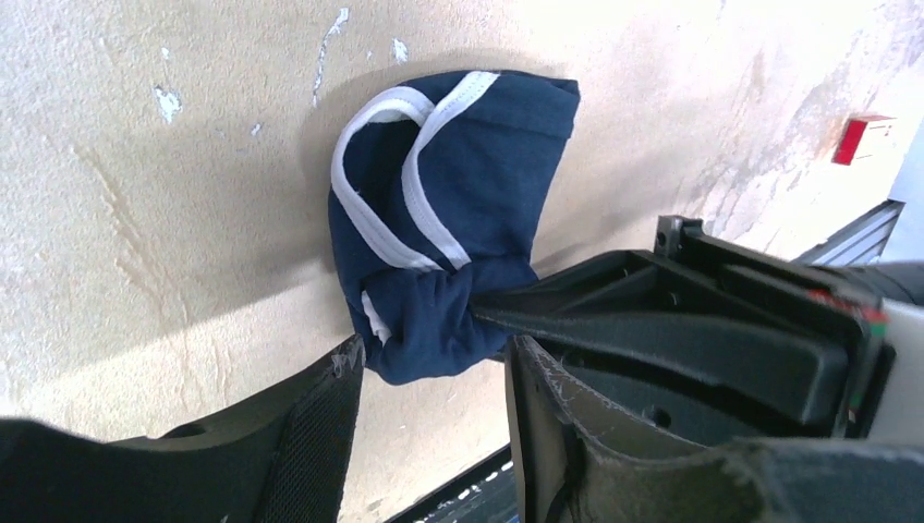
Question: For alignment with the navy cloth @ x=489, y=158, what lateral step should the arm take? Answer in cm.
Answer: 1.6 cm to the right

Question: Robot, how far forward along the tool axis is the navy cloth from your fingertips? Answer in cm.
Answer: 6.9 cm

